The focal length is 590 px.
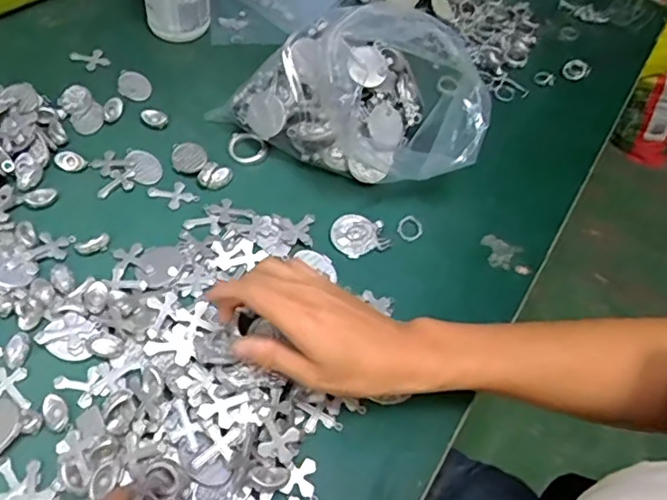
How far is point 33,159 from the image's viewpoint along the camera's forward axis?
49.2 cm

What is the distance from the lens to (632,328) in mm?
407

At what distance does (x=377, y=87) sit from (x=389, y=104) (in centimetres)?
1.9

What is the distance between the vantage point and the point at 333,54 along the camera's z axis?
46.5cm

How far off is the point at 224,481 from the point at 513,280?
0.938 ft

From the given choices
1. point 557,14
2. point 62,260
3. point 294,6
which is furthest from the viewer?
point 557,14

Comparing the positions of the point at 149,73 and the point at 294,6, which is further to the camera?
the point at 294,6

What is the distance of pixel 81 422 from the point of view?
0.389 m

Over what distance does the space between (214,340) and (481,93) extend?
11.78 inches

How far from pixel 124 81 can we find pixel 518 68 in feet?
1.382

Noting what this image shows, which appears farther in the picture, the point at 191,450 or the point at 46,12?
the point at 46,12

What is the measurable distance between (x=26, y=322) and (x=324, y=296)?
0.228 m

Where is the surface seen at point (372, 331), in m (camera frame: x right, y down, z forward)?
(0.023, 0.051, 0.372)

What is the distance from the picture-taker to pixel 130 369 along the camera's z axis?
1.360 ft

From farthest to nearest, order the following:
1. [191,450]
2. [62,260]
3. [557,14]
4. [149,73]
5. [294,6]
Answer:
[557,14] > [294,6] > [149,73] > [62,260] > [191,450]

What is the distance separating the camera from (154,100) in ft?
1.850

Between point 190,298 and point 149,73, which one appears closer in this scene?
point 190,298

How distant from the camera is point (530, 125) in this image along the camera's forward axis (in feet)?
2.044

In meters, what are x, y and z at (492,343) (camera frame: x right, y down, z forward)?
(0.102, 0.060, 0.394)

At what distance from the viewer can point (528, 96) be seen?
25.24 inches

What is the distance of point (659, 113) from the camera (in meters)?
1.623

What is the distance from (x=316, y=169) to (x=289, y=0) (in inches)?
9.67

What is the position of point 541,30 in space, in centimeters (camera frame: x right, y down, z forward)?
(24.0, -25.7, 70.1)
